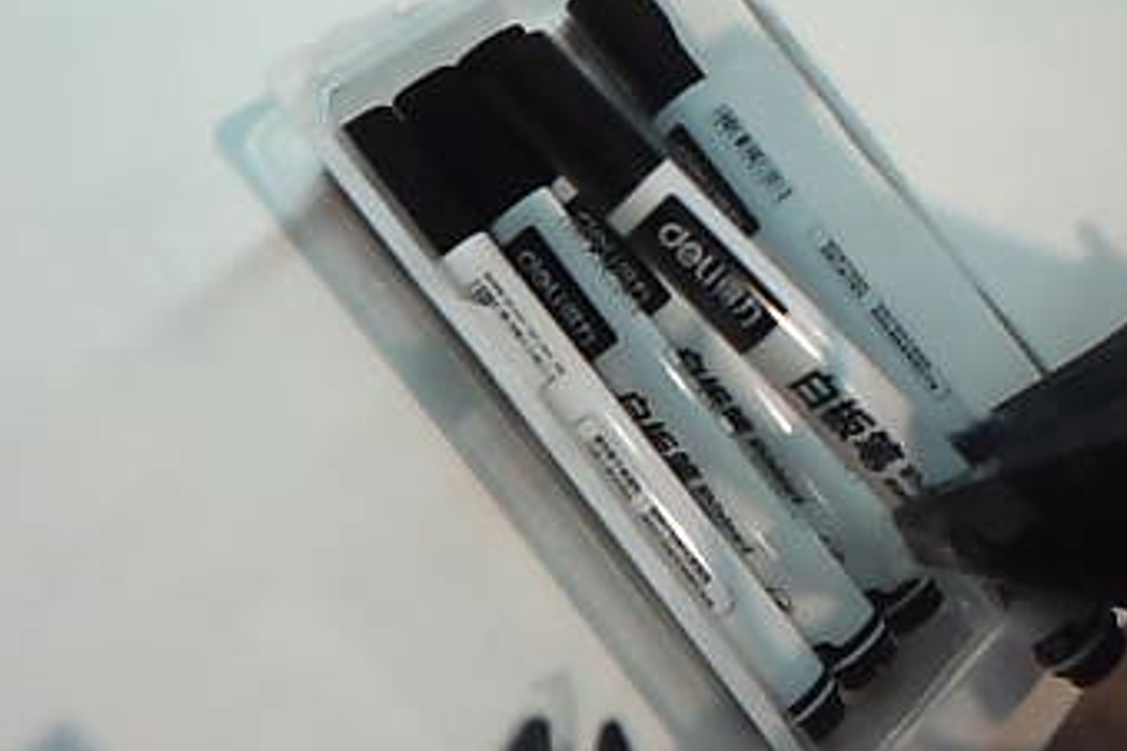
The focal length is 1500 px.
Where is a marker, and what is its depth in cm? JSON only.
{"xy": [696, 556], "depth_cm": 27.6}
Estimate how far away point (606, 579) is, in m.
0.28
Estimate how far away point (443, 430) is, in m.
0.28
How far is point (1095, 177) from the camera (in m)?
0.38
